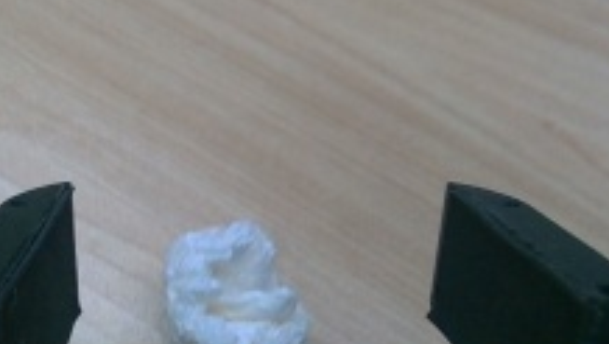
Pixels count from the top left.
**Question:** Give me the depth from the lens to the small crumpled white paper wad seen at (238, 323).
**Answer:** Estimated at 12.6 cm.

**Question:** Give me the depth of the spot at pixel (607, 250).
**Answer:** Estimated at 17.8 cm.

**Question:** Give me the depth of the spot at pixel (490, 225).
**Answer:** Estimated at 9.2 cm.

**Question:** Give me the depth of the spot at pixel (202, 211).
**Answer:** Estimated at 16.3 cm.

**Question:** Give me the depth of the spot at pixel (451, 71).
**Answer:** Estimated at 20.4 cm.

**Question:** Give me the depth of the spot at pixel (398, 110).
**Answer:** Estimated at 19.2 cm.

